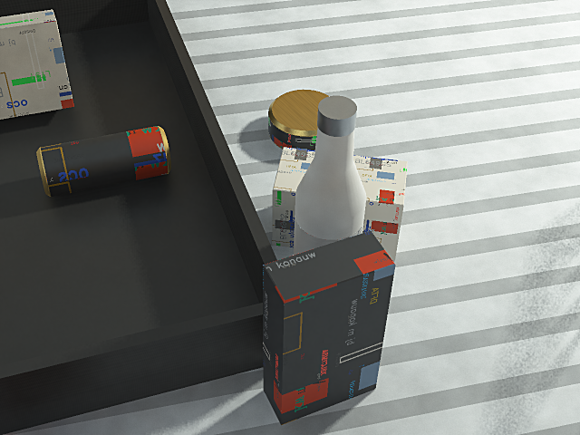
For this image, determine the depth of the can at pixel [294, 119]. Give it in cm.
95.8
What's the distance from my viewpoint to the box at pixel [324, 324] in cm?
64.5
Please determine whether the surface at [433, 302] is closer to the camera than the surface at [5, 4]. (yes/no)
yes
Could you estimate how far the surface at [91, 392] is from the camera in cm?
70.6
How far off is the surface at [74, 86] from whoever took this picture in cm?
104.7
Which one is closer up, the surface at [363, 314] or the surface at [89, 253]?
surface at [363, 314]
please estimate depth for the surface at [170, 277]
Give it in cm.
82.9
